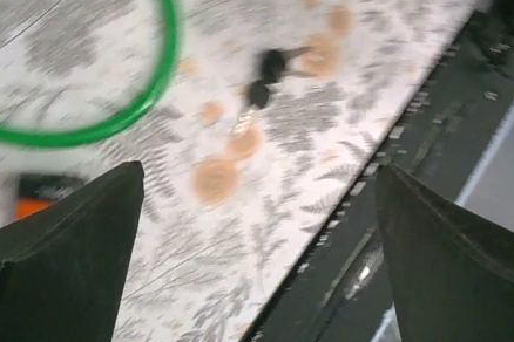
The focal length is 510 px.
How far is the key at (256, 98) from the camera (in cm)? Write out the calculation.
Real span ≈ 4.7 cm
Endpoints: (244, 131), (263, 81)
Apparent span = √((263 − 244)² + (131 − 81)²) = 53 px
Distance = focal length × real span / apparent span = 510 × 4.7 / 53 = 45.2 cm
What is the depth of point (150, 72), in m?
0.396
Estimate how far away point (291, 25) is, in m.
0.452
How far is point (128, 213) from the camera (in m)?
0.123
